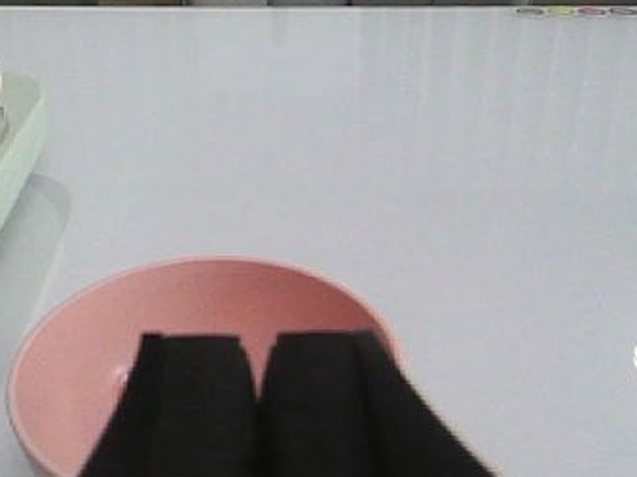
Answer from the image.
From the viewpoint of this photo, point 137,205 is 0.548 meters away.
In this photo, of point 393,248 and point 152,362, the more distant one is point 393,248.
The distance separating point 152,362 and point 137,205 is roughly 0.453 meters.
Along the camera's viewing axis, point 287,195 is 0.562 meters out.
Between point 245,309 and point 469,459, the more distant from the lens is point 245,309.
